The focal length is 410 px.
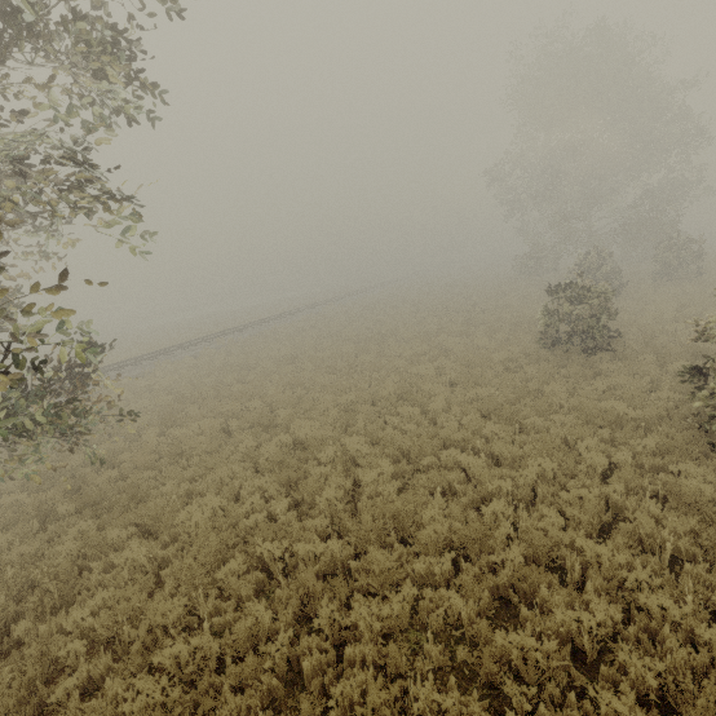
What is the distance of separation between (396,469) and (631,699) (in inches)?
221

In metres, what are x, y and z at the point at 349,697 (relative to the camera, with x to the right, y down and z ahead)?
(-0.09, 3.83, 4.91)

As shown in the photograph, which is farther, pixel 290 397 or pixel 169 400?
pixel 169 400

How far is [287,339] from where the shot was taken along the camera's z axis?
26912mm

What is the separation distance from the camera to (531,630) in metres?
5.28

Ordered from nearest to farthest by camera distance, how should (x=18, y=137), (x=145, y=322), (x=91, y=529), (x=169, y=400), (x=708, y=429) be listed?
(x=18, y=137), (x=708, y=429), (x=91, y=529), (x=169, y=400), (x=145, y=322)

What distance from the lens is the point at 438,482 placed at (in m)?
8.69

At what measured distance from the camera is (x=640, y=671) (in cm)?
453

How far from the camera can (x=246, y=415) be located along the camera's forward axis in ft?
45.5

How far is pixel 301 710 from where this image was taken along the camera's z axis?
469cm

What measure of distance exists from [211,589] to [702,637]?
6.77 meters

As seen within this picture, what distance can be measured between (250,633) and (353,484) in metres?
4.13

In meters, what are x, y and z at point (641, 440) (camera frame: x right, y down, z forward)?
(6.30, 1.81, 9.09)

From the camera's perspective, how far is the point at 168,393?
18687 mm

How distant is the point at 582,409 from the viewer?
10153 mm

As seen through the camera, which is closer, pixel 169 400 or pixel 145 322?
pixel 169 400

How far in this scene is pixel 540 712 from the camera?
4333 mm

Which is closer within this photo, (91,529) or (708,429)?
(708,429)

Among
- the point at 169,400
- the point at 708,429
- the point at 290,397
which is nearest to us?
the point at 708,429

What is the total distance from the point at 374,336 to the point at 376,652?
58.1 feet

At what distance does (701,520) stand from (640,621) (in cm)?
252

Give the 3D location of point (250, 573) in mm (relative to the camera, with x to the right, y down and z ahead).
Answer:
(-1845, 3680, 7390)

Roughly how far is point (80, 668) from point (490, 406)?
9419 millimetres
